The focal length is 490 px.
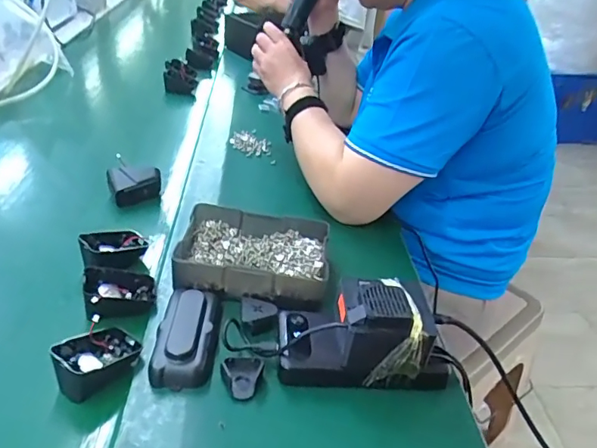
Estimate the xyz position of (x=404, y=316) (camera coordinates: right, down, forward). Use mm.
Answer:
(87, 76, 404)

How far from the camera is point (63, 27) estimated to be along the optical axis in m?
1.541

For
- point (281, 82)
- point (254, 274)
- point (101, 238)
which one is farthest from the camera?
point (281, 82)

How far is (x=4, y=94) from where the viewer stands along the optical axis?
924 millimetres

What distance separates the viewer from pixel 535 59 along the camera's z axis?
1.983 ft

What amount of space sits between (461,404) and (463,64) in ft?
1.207

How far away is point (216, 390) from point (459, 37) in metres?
0.455

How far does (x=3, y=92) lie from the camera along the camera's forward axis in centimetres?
92.1

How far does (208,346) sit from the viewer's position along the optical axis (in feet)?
1.449

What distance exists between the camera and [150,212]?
2.234 ft

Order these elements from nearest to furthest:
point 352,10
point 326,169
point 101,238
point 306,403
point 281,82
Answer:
point 306,403
point 101,238
point 326,169
point 281,82
point 352,10

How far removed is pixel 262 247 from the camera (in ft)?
1.890

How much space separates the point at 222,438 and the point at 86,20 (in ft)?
5.293

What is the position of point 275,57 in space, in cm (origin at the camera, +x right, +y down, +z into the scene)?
(-3.6, -25.3, 74.7)

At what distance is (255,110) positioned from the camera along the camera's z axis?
1003 mm

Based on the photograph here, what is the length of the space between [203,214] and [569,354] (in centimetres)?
129.6

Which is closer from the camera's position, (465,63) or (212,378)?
(212,378)

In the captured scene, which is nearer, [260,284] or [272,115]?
[260,284]

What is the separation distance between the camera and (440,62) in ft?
1.830

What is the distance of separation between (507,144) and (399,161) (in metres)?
0.140

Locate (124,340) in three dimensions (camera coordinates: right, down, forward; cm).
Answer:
(-16.0, 10.8, 45.4)

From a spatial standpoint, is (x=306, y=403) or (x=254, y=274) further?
(x=254, y=274)

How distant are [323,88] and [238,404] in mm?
636
